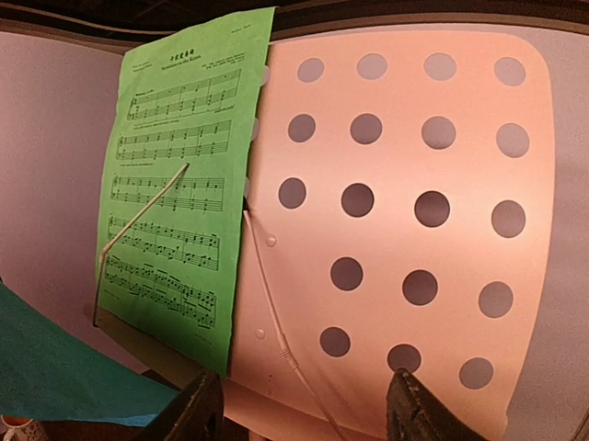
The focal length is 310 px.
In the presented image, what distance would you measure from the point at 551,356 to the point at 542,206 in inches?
3.27

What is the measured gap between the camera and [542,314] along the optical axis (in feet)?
0.413

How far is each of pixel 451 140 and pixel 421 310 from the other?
94 millimetres

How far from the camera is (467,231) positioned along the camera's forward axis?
14.7 cm

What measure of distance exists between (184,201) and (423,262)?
18.1 centimetres

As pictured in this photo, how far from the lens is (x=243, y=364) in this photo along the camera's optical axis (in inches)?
8.08

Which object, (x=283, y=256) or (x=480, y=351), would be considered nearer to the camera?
(x=480, y=351)

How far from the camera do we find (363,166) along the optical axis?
0.176m

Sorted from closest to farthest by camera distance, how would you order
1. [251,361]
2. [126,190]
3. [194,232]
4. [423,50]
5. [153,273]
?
[423,50] → [251,361] → [194,232] → [153,273] → [126,190]

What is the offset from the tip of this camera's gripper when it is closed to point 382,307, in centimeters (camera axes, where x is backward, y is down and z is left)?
(-7.3, -0.5, -4.5)

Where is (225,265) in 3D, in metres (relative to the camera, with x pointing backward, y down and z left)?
(-0.212, 0.033, 0.051)

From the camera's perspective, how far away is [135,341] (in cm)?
24.1

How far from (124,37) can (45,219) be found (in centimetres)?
257.8

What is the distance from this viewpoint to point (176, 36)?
25.9 centimetres

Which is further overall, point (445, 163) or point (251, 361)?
point (251, 361)

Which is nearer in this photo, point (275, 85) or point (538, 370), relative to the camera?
point (538, 370)

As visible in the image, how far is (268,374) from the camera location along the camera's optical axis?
19.6 cm

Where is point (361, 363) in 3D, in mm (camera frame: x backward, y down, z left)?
(-167, 85, -36)

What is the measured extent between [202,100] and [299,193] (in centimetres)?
12.1

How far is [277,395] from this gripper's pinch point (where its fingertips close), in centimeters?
12.1

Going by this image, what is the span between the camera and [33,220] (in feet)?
1.802

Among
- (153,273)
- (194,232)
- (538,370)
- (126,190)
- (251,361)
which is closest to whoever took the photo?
(538,370)

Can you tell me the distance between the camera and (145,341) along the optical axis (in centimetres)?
24.5

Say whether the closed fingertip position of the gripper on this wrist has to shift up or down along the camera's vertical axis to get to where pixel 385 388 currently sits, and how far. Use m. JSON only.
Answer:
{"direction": "down", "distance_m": 0.044}

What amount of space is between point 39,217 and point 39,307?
8.92 inches

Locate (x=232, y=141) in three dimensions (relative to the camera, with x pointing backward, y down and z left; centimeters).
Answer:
(-21.1, -5.4, 4.7)

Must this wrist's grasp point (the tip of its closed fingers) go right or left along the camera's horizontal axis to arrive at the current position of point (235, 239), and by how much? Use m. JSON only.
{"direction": "left", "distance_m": 0.044}
